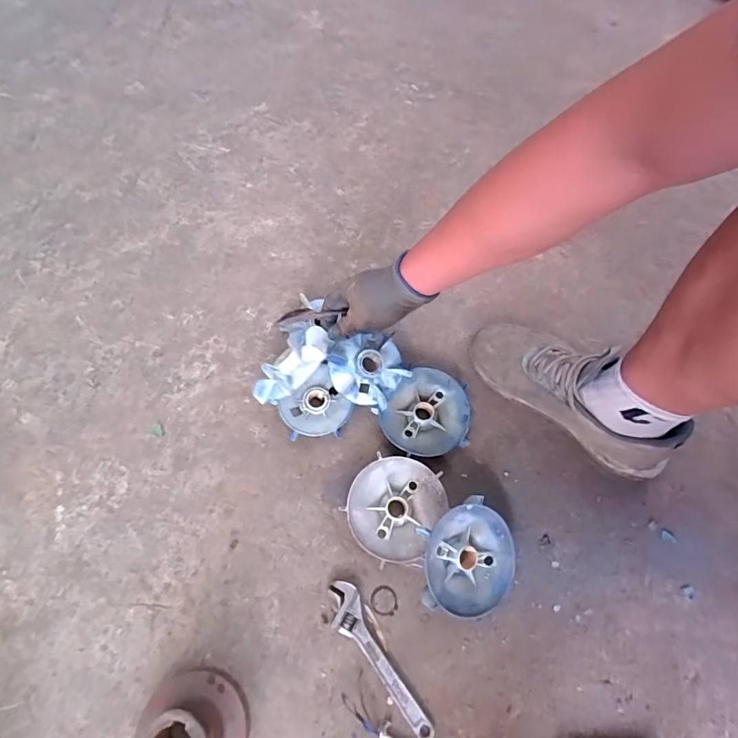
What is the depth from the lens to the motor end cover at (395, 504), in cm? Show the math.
Edge pixels: (395, 455), (395, 564)
Physical span across the view ≈ 14.3 cm
Span in the image = 564 - 455 = 109 px
Focal length ≈ 450 px
Distance from the camera = focal length × physical span / span in the image = 450 × 14.3 / 109 = 59.0 cm
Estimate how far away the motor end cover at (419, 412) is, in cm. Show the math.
Edge pixels: (378, 416), (471, 416)
Physical span across the view ≈ 13.4 cm
Span in the image = 471 - 378 = 93 px
Distance from the camera = focal length × physical span / span in the image = 450 × 13.4 / 93 = 64.8 cm
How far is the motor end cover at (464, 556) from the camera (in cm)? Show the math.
Edge pixels: (472, 495), (472, 618)
Physical span across the view ≈ 15.3 cm
Span in the image = 618 - 495 = 123 px
Distance from the camera = focal length × physical span / span in the image = 450 × 15.3 / 123 = 56.0 cm
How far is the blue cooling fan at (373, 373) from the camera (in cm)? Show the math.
Edge pixels: (328, 373), (410, 373)
Physical span across the view ≈ 11.4 cm
Span in the image = 410 - 328 = 82 px
Distance from the camera = focal length × physical span / span in the image = 450 × 11.4 / 82 = 62.6 cm
